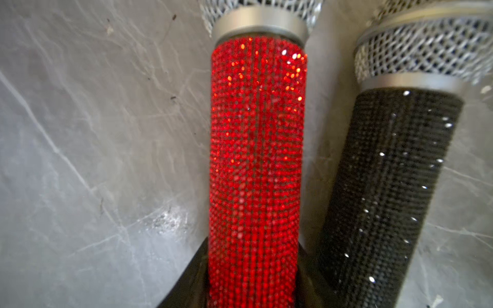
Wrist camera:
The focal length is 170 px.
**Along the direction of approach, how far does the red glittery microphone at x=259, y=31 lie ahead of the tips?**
8mm more.

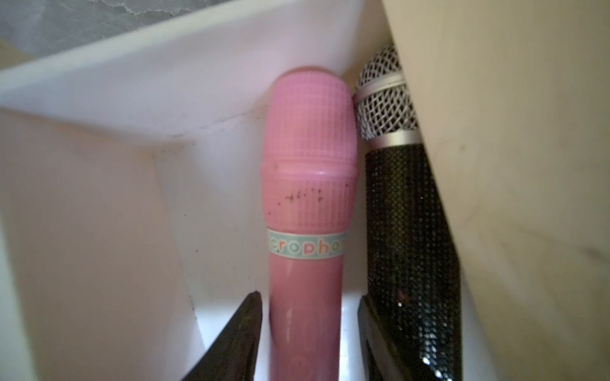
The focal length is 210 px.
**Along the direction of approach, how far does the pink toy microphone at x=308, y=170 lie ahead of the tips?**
11mm more.

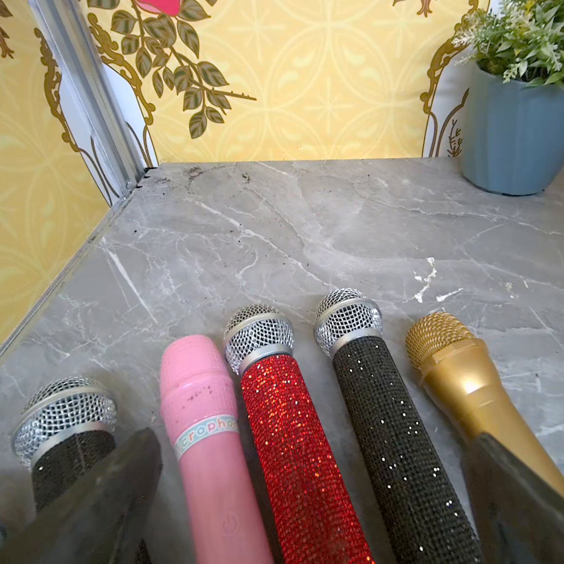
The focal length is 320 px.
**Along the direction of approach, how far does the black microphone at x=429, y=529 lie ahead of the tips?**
17mm more.

